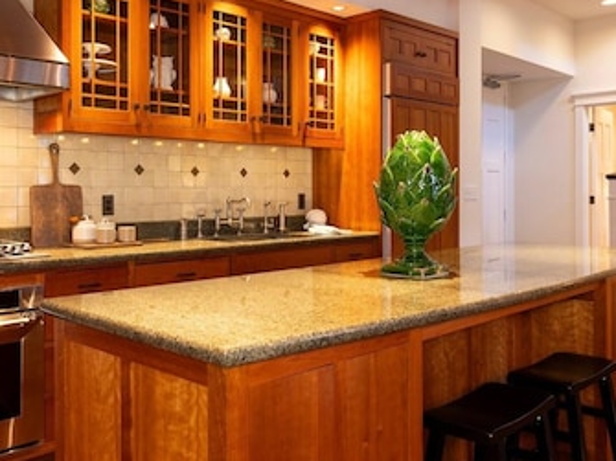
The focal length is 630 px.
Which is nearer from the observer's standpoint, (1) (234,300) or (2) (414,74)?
(1) (234,300)

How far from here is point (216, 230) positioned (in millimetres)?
4124

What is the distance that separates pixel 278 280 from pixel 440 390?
87 centimetres

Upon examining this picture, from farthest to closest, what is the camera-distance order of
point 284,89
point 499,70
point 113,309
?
point 499,70, point 284,89, point 113,309

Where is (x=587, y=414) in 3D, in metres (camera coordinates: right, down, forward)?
(1.13, 0.74, 2.65)

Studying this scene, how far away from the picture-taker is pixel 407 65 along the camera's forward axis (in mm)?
4462

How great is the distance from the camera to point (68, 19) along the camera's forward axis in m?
3.04

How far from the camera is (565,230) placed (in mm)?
6991

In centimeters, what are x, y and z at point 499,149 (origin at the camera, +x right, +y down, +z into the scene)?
(220, -94, 728)

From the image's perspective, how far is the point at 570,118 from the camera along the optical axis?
6.96 meters

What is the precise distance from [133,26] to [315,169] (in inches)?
75.1

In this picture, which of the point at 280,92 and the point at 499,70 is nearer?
the point at 280,92

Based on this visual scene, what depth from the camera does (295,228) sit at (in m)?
4.62

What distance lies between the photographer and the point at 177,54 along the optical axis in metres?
3.57

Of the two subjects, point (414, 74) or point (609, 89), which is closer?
point (414, 74)

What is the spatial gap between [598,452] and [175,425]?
2.14 m

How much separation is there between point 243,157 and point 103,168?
104cm

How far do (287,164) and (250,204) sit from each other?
0.46 m

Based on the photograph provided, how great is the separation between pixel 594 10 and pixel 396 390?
608cm

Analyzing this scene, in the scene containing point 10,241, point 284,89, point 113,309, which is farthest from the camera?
point 284,89

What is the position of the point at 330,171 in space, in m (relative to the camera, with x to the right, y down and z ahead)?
(0.16, -0.44, 4.68)

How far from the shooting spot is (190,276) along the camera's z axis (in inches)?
130

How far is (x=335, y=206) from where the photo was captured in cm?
463
